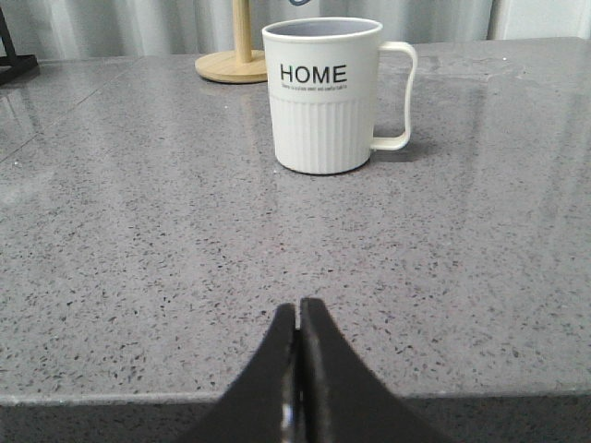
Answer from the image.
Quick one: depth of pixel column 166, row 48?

75.5 cm.

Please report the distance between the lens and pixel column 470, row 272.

23.6 cm.

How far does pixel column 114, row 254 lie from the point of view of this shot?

26.1 cm.

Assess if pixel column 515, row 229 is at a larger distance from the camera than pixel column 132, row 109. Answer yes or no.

No.

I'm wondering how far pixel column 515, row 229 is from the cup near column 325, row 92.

14.5 cm.

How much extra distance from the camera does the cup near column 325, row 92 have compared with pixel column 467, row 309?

8.9 cm.

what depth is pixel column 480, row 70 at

56.5 cm.

